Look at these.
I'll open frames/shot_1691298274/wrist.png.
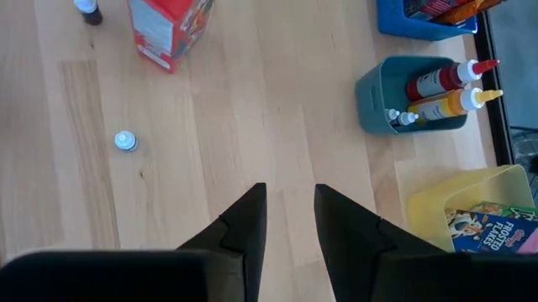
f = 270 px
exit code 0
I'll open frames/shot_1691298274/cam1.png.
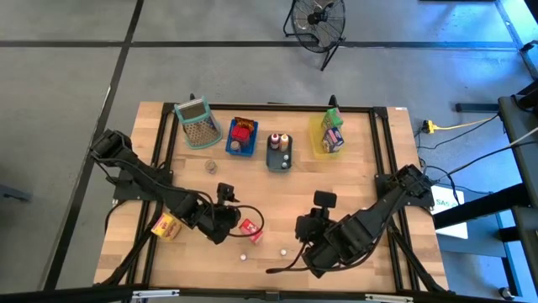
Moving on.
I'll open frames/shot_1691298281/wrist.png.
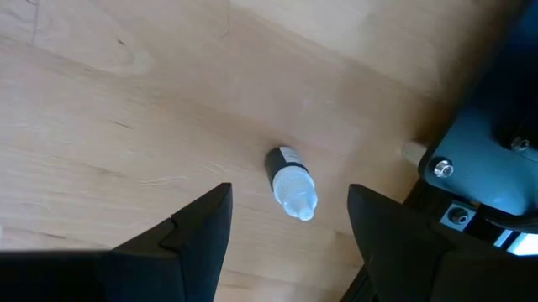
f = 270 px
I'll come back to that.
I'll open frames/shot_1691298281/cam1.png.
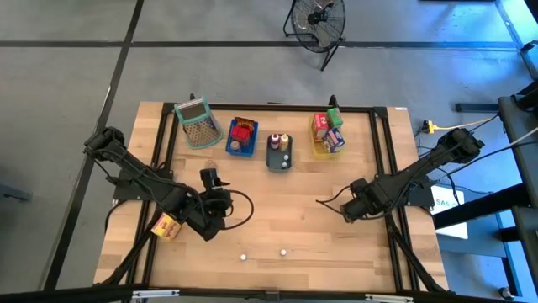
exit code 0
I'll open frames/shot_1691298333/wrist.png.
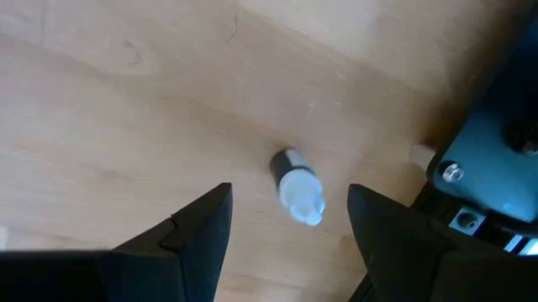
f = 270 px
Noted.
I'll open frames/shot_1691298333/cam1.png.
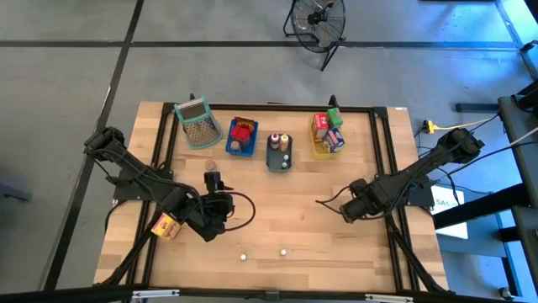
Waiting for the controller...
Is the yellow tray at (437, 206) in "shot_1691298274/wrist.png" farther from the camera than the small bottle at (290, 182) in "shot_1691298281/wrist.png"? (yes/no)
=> Yes.
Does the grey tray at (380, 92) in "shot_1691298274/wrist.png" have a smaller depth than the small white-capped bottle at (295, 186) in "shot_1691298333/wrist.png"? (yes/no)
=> No.
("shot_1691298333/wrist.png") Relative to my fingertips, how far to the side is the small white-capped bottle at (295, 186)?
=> 0.1 cm to the right.
